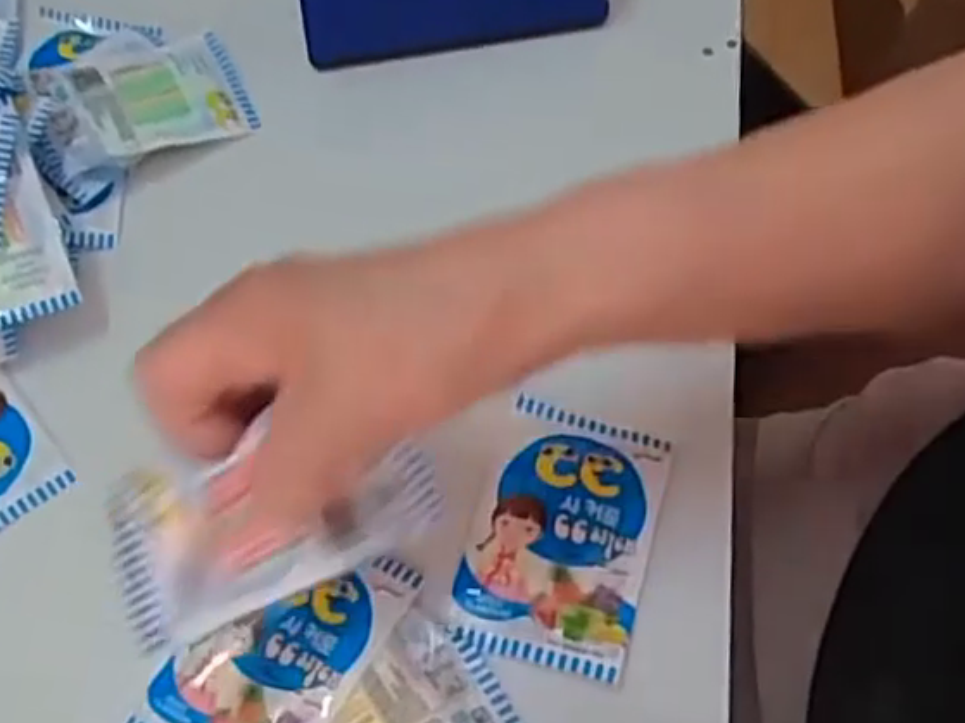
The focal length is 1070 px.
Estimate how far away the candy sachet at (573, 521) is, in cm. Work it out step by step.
Endpoints: (592, 419), (528, 664)
Physical size ≈ 9.5 cm
Size in pixels = √((592 - 528)² + (664 - 419)²) = 253 px
Distance = focal length · physical size / size in pixels = 1070 · 9.5 / 253 = 40.2 cm
